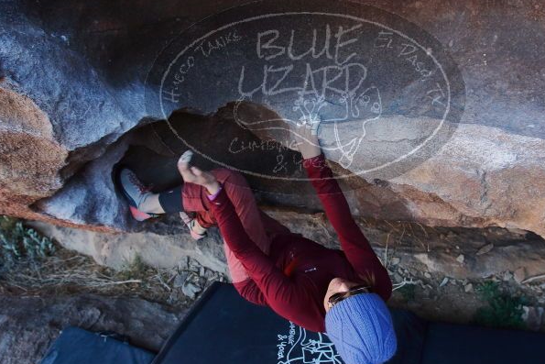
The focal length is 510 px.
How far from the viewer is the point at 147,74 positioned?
148 centimetres

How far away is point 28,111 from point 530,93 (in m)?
1.28

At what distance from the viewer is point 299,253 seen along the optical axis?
1416mm

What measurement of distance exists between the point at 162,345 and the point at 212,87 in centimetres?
102

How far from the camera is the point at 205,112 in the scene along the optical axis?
1515 millimetres

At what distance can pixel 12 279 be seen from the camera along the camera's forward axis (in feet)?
7.54

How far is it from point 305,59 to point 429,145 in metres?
0.41

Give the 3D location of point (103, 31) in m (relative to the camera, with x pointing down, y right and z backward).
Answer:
(-0.40, -0.45, -1.40)

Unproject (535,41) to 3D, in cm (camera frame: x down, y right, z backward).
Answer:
(-39, 73, -138)

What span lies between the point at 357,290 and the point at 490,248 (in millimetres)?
1093

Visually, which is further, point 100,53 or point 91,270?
point 91,270

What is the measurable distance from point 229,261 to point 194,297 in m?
0.72

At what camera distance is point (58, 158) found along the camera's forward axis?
4.50 ft

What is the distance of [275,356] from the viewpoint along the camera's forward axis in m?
1.75

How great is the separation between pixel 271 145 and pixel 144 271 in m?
0.98

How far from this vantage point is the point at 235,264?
153cm

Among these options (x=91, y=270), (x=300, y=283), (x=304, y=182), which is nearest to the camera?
(x=300, y=283)

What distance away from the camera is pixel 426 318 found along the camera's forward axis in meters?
1.95

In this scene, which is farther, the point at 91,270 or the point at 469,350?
the point at 91,270

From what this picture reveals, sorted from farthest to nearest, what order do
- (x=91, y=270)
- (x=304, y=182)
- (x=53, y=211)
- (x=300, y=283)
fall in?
(x=91, y=270), (x=304, y=182), (x=53, y=211), (x=300, y=283)

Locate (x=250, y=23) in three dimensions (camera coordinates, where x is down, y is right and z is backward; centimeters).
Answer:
(-45, -6, -146)

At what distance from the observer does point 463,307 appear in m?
1.94

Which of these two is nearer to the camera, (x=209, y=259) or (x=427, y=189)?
(x=427, y=189)
